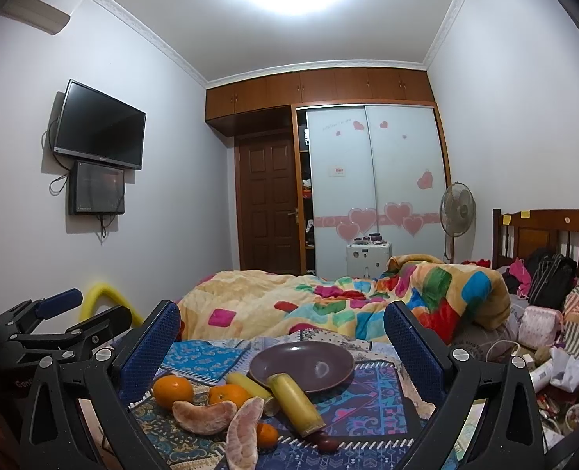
[request] What depth does the camera see point (266, 100) at? Use a full sentence.
[reply] The camera depth at point (266, 100) is 229 cm.
[request] How distant is point (106, 89) from point (350, 207)? Use a full sentence.
[reply] The Euclidean distance from point (350, 207) to point (106, 89) measures 227 cm.
[request] From the camera, how far is point (106, 89)? Use a full sentence.
[reply] Measured from the camera, point (106, 89) is 103 cm away.
[request] Do you think point (266, 179) or point (268, 274) is closer to the camera? Use a full sentence.
[reply] Of point (266, 179) and point (268, 274), the lower depth value goes to point (268, 274).
[request] At what distance from the camera does point (291, 77) appear? Use a full sentence.
[reply] The estimated depth of point (291, 77) from the camera is 222 cm.
[request] Where along the depth axis is point (350, 207), counting from the camera? Use a full sentence.
[reply] The distance from the camera to point (350, 207) is 225 cm.
[request] Find the depth of point (102, 244). Use a full sentence.
[reply] In this image, the depth of point (102, 244) is roughly 115 cm.
